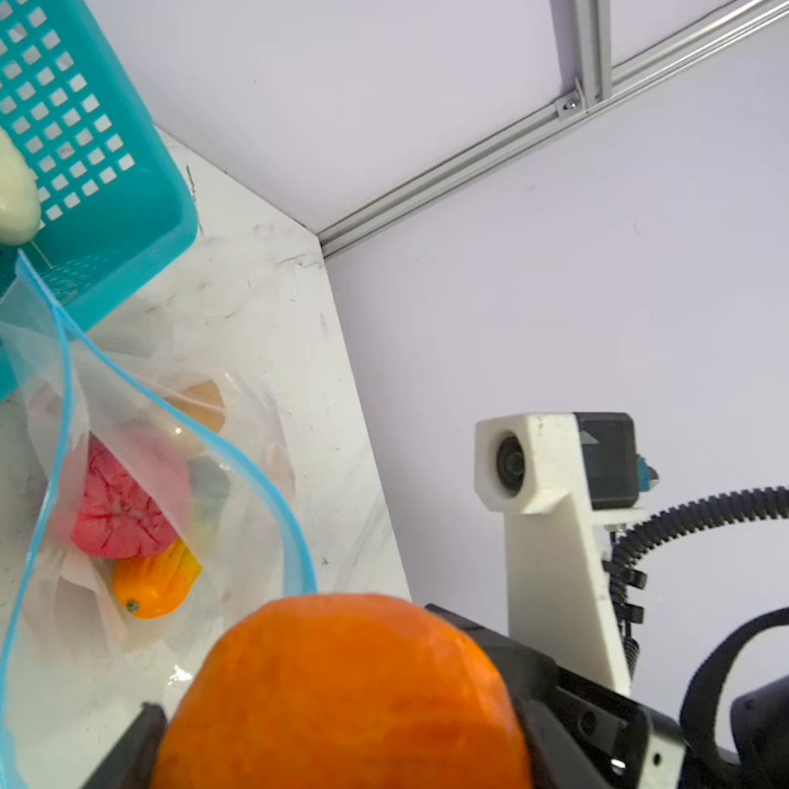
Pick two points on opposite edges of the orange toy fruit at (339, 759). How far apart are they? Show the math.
True span: about 5.1 cm
Edge pixels: (157, 759), (528, 759)
Span in the image = 528 - 157 = 371 px
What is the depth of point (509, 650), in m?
0.163
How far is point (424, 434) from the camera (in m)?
0.779
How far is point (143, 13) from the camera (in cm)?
44.4
